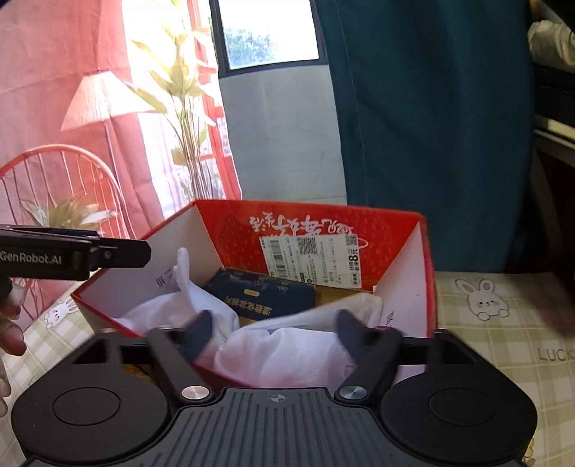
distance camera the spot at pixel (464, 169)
27.0 cm
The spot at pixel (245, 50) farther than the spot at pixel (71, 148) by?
112.3 cm
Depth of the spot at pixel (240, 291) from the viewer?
31.7 cm
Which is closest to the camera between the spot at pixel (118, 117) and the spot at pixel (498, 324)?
the spot at pixel (498, 324)
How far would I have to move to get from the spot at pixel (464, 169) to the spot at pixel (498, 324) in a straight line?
20.7 cm
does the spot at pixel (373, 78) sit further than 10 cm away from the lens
yes
